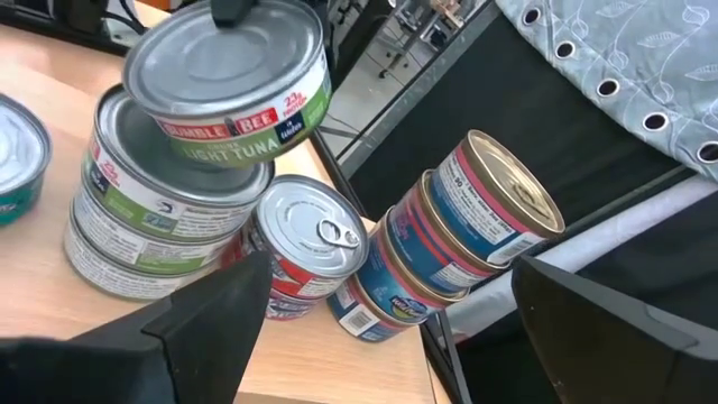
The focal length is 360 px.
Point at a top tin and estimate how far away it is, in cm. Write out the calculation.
Pixel: (205, 71)
Opposite edges: (125, 60), (319, 57)
Size in pixels = √((319 − 125)² + (60 − 57)²) = 194 px
Physical size ≈ 7.6 cm
Depth = focal length × physical size / size in pixels = 360 × 7.6 / 194 = 14.1 cm
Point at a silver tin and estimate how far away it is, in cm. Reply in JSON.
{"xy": [185, 200], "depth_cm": 15.3}
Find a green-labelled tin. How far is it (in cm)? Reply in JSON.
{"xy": [155, 256], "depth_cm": 17.6}
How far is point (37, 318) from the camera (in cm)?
17.3
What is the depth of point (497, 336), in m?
1.31
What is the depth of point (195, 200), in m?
0.15
